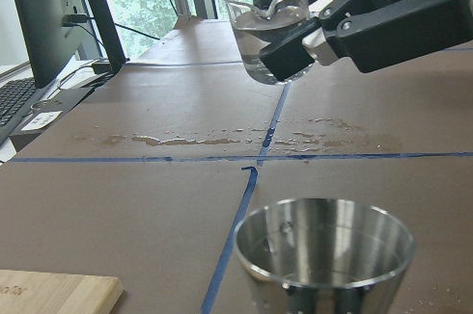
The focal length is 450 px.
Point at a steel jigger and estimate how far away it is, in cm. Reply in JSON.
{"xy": [338, 304], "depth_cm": 17.7}
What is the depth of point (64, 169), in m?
0.65
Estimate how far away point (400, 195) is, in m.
0.51
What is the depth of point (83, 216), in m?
0.54
